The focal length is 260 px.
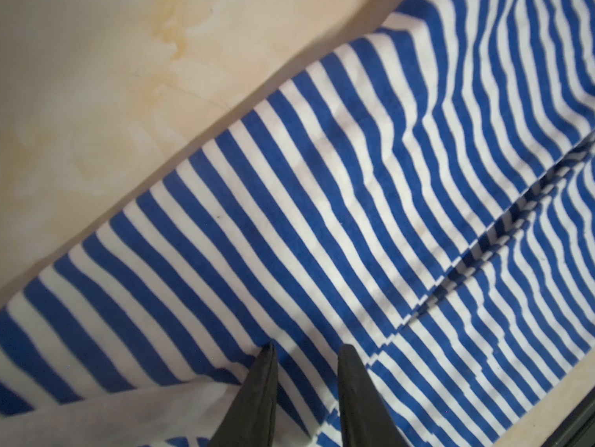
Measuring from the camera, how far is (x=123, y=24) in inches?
2.73

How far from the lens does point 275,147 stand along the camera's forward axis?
79 mm

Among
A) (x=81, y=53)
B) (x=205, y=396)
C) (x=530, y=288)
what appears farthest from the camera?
(x=530, y=288)

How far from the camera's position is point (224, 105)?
0.261 ft

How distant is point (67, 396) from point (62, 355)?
12 millimetres

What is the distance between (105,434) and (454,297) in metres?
0.13

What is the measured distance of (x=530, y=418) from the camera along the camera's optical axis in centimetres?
16.1

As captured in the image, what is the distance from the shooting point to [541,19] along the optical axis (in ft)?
0.29

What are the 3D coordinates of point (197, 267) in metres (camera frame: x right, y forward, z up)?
(-0.031, 0.084, -0.013)

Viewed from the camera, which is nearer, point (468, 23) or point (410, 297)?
point (468, 23)

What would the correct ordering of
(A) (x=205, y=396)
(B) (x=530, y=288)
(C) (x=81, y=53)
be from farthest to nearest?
(B) (x=530, y=288) → (A) (x=205, y=396) → (C) (x=81, y=53)

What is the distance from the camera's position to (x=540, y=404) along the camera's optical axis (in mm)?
161

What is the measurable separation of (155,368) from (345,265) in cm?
7.0

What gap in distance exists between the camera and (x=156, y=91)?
7.5cm

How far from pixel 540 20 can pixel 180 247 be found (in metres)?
0.14

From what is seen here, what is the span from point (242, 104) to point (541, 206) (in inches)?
4.96

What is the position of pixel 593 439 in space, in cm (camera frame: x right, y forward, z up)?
(20.8, 18.3, -14.2)

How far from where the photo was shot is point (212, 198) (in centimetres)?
8.0

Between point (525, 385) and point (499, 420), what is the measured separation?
0.87 inches

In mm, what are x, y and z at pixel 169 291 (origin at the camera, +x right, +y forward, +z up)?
(-40, 84, -20)

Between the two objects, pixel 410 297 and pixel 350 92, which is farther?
pixel 410 297

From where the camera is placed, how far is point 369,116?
3.14 inches

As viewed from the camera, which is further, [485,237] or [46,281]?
[485,237]
